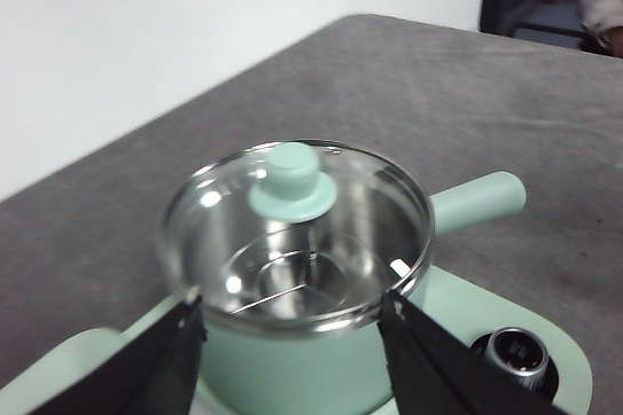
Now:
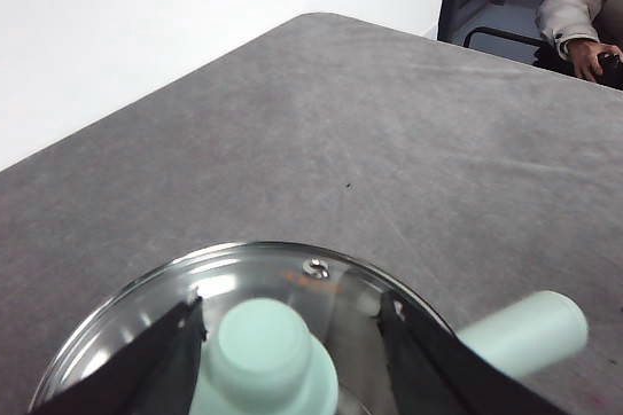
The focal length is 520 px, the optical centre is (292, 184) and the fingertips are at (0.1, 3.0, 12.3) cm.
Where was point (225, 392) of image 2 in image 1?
[270, 191]
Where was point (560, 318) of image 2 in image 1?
[505, 187]
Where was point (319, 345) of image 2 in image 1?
[326, 176]
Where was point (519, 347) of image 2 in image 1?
[468, 206]
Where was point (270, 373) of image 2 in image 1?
[294, 172]
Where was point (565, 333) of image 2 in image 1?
[508, 198]
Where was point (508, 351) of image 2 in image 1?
[459, 208]
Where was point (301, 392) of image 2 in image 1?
[313, 193]
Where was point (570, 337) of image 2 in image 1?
[512, 201]
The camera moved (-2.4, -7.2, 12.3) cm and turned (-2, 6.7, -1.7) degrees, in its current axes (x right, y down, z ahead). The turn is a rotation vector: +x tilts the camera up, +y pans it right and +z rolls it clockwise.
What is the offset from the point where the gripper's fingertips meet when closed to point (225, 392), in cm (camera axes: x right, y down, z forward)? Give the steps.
Same point in image 1: (270, 191)
Lens distortion: small
Without the rotation = (270, 191) rotated by (2, -6.7, 1.7) degrees = (209, 171)
Shift in y = 171 − 392 = -221 px
Pixels from centre = 171 − 184 = -13 px
Depth = (focal length × move down − pixels from centre × move ahead) ÷ shift = (520 × (-7.2) − (-13) × 12.3) ÷ (-221) = (-3744 − (-159.9)) ÷ (-221) = -3584.1 ÷ (-221) = 16.2 cm
Right of the camera = (x − centre x) × depth ÷ focal length = (225 − 292) × 16.2 ÷ 520 = -2.1 cm
Down from the camera = (y − centre y) × depth ÷ focal length = (392 − 184) × 16.2 ÷ 520 = 6.5 cm
From the fingertips = (right, down, depth) − fingertips = (-2.1, 6.5, 16.2) − (0.1, 3.0, 12.3) = (-2.2, 3.5, 3.9) cm
Between the fingers? no
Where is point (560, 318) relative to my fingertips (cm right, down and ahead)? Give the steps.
Same point in image 1: (505, 187)
Lens distortion: small
Without the rotation = (505, 187) rotated by (2, -6.7, 1.7) degrees = (437, 174)
Shift in y = 174 − 318 = -144 px
Pixels from centre = 174 − 184 = -10 px
Depth = (focal length × move down − pixels from centre × move ahead) ÷ shift = (520 × (-7.2) − (-10) × 12.3) ÷ (-144) = (-3744 − (-123)) ÷ (-144) = -3621 ÷ (-144) = 25.1 cm
Right of the camera ≈ 12.8 cm
Down from the camera ≈ 6.4 cm
From the fingertips = (right, down, depth) − fingertips = (12.8, 6.4, 25.1) − (0.1, 3.0, 12.3) = (12.7, 3.4, 12.8) cm
Between the fingers? no
